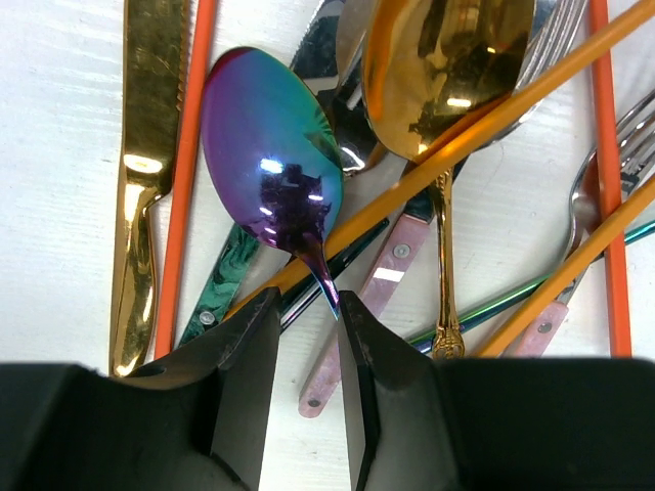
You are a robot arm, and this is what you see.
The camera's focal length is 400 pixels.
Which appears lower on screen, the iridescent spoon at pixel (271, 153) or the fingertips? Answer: The fingertips.
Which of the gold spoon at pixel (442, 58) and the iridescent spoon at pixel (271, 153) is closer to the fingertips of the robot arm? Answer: The iridescent spoon.
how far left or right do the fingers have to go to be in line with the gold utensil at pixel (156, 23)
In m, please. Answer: Left by 0.046 m.
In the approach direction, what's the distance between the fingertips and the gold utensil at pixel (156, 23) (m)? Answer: About 0.049 m.
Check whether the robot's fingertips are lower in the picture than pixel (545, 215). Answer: Yes.
